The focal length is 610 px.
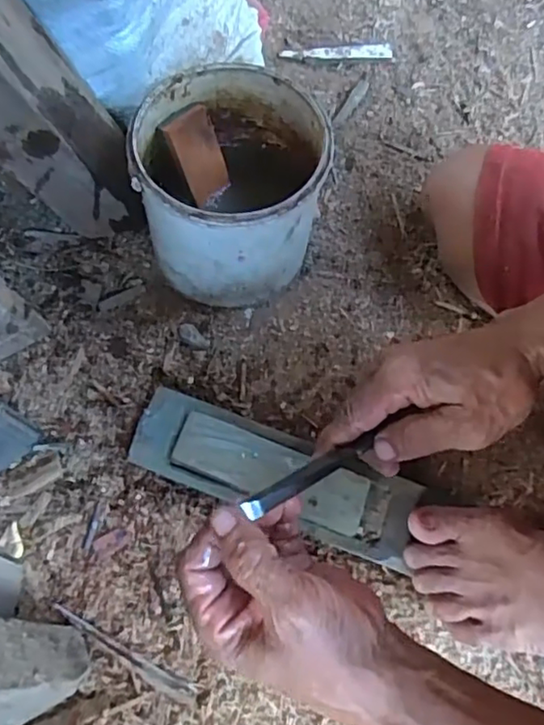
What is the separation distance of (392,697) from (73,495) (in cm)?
36.2

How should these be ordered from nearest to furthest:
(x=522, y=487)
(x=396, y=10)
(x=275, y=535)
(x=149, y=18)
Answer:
(x=275, y=535)
(x=149, y=18)
(x=522, y=487)
(x=396, y=10)

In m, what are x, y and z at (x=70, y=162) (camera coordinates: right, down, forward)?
(-0.188, -0.187, 0.541)

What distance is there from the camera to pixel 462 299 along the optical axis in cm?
67.5

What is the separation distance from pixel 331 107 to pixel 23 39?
0.421 m

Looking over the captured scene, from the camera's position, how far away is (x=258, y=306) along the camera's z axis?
25.99 inches

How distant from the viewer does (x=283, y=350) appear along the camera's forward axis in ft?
2.121

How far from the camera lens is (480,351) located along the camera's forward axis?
39.4 centimetres

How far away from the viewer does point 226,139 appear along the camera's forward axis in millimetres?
643

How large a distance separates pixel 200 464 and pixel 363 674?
0.899 ft

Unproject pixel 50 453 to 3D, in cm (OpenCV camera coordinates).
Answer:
(-21.5, 8.5, 59.8)

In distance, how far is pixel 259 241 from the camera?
0.533m

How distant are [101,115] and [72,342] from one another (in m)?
0.238

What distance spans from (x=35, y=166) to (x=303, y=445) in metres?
0.362

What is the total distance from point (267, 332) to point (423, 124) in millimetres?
352

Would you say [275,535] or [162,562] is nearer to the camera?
[275,535]

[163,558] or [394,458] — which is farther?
[163,558]

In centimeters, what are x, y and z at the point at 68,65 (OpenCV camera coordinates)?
(-18.5, -27.0, 51.6)

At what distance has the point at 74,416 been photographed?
0.617 m

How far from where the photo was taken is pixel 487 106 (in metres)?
0.776

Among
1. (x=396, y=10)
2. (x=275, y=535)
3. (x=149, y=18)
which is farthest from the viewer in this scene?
(x=396, y=10)

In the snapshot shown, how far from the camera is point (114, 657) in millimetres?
562

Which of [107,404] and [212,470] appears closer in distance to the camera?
[212,470]
